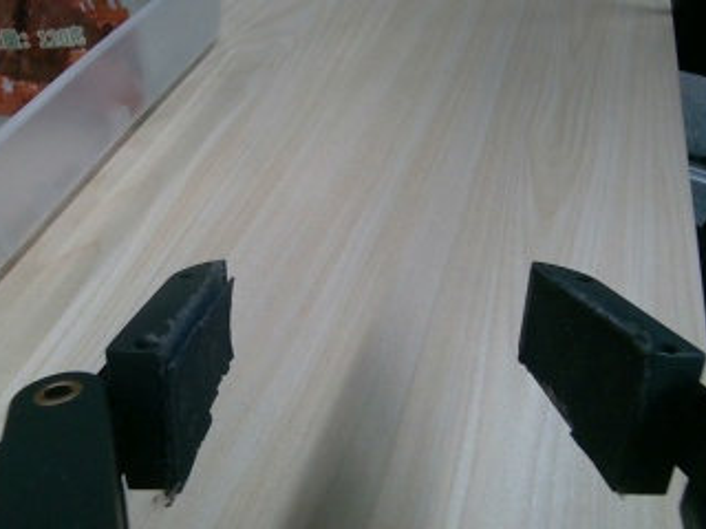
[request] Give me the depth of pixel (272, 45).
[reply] about 10.8 inches
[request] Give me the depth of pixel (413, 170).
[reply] about 8.9 inches
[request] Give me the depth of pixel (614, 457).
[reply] about 3.0 inches
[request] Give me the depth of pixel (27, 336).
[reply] about 6.2 inches
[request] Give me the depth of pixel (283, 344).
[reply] about 6.6 inches
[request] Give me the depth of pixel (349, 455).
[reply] about 5.8 inches
